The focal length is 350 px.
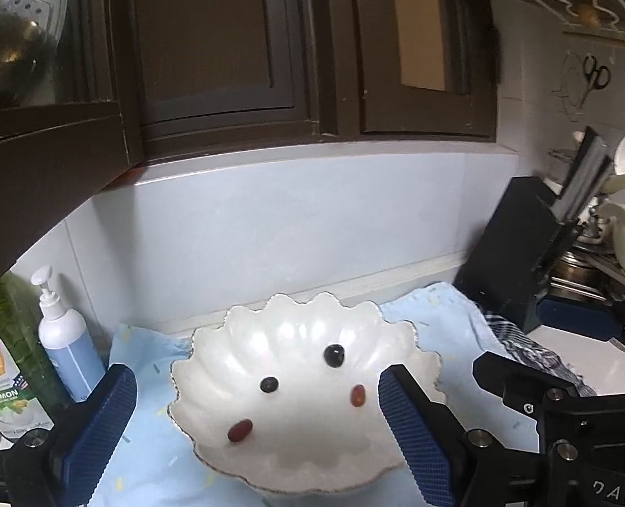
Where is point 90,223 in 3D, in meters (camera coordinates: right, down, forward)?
(-0.243, -0.037, 0.323)

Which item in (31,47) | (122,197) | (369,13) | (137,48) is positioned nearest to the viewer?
(31,47)

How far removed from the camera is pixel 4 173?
0.108 m

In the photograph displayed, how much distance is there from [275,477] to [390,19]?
2.046 feet

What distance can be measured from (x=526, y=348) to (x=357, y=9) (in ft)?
1.852

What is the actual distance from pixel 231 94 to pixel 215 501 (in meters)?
0.531

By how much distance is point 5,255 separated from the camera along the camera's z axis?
0.353ft

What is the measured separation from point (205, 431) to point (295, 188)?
0.974 ft

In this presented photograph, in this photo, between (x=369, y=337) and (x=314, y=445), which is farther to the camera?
(x=369, y=337)

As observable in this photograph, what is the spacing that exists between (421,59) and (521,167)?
0.305 metres

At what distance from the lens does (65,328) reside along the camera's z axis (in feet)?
0.956

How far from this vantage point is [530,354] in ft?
1.413

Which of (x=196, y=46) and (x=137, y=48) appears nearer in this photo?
(x=137, y=48)

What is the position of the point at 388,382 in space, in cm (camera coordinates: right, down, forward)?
(2.6, 4.2, 10.7)

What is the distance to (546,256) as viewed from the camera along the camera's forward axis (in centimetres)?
41.0

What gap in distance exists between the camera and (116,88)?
26.9cm

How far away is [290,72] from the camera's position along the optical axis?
500 mm

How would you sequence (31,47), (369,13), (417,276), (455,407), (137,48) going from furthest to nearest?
1. (417,276)
2. (369,13)
3. (137,48)
4. (455,407)
5. (31,47)

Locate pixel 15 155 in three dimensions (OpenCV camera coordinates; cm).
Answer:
(-14.2, -5.2, 11.6)

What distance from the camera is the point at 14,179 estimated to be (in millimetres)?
116

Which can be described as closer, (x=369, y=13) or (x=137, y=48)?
(x=137, y=48)

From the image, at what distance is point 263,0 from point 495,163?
491mm

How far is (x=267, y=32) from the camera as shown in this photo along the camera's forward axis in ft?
1.516
